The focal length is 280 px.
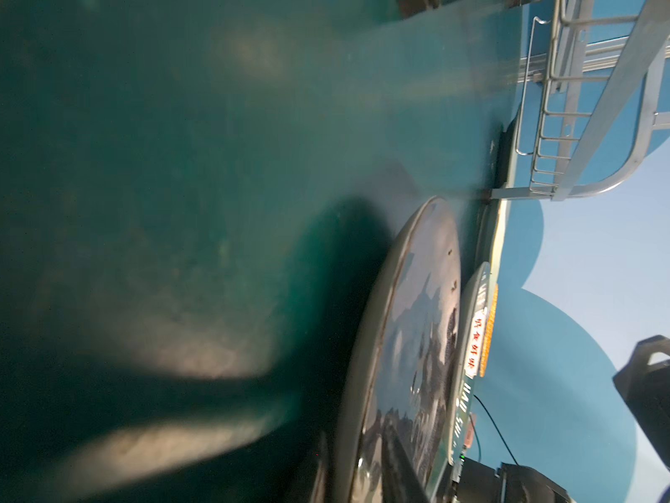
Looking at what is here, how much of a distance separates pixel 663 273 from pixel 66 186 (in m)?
0.835

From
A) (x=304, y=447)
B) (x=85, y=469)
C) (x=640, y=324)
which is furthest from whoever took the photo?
(x=640, y=324)

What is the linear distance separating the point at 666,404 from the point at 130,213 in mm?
352

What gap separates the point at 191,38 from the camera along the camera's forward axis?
46 mm

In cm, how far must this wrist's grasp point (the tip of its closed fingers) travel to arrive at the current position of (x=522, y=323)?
71.4

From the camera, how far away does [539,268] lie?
625mm

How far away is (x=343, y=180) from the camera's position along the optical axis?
0.079 m

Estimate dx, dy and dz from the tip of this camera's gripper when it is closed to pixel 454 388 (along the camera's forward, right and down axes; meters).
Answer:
(0.117, 0.088, 0.043)

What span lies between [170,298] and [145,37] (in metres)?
0.035

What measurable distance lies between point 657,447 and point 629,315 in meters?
0.488

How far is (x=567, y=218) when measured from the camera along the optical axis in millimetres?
604

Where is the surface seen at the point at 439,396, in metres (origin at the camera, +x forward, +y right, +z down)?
(0.175, 0.070, 0.090)

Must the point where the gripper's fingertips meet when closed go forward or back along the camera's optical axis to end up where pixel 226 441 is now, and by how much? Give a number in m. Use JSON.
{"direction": "back", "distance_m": 0.030}

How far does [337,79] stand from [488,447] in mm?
868

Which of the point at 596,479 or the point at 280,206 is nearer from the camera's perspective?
the point at 280,206

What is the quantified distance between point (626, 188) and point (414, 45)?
73.4cm

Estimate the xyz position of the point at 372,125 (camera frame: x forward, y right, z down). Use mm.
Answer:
(86, 12, -35)

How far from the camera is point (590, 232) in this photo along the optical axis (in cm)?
57.9

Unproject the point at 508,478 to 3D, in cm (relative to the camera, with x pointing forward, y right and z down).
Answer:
(40.3, 27.7, 33.7)

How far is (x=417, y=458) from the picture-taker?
0.137m

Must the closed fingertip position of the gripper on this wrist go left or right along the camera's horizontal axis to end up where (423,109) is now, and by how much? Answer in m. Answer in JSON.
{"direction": "right", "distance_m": 0.032}

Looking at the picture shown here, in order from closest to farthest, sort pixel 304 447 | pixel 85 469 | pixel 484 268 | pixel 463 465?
pixel 85 469, pixel 304 447, pixel 484 268, pixel 463 465

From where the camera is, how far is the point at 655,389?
0.199 m

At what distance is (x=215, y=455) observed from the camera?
5.9cm

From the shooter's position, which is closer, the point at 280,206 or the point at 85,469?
the point at 85,469

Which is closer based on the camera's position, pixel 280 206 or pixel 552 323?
pixel 280 206

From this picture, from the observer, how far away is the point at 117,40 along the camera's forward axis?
4.0 cm
